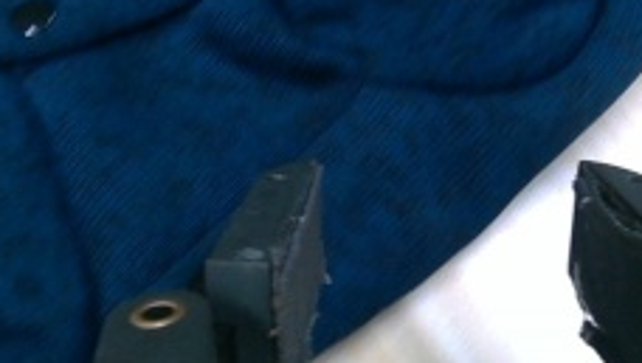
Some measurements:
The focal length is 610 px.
the spot at pixel <167, 243> z-depth: 15.3 cm
dist the spot at pixel <516, 319> to the spot at pixel <46, 147>: 12.9 cm
range to the spot at pixel <550, 32>: 16.0 cm
depth excess of the spot at pixel <46, 147> over the spot at pixel <170, 358>: 10.2 cm
measured depth of the spot at pixel <38, 46>: 17.2 cm
